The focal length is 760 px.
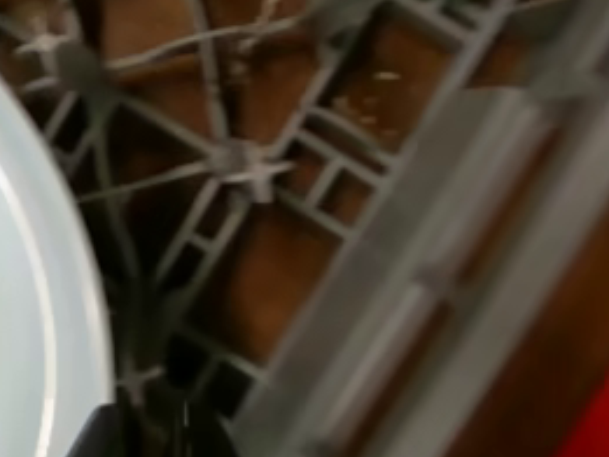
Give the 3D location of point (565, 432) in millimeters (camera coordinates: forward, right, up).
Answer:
(282, 86, -68)

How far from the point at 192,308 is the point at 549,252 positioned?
0.118 m

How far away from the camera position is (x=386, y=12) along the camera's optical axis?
0.249 metres

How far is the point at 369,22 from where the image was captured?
0.815 ft

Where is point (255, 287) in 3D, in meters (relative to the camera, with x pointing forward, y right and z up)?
(0.249, -0.017, -0.019)

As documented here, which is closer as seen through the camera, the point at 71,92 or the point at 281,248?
the point at 71,92

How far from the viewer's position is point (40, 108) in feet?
0.739

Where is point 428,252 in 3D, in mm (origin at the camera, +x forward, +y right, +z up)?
(198, 29, -6)

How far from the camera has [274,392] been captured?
0.231 m

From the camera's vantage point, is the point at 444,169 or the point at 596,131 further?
the point at 444,169

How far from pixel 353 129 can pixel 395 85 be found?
23mm

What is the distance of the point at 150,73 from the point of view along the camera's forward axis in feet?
0.771

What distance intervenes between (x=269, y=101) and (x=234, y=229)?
0.043 meters

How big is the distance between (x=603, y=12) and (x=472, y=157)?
0.145ft

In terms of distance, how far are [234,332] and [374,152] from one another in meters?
0.072

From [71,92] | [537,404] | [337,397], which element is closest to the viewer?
[337,397]

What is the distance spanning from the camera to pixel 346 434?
0.187m

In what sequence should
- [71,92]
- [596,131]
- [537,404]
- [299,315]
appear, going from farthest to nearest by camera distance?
[537,404] > [299,315] > [71,92] > [596,131]

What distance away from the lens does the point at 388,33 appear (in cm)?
25.0

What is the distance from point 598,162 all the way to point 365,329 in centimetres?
7.0

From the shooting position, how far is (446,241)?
0.646 feet

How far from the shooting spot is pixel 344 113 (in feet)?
0.812
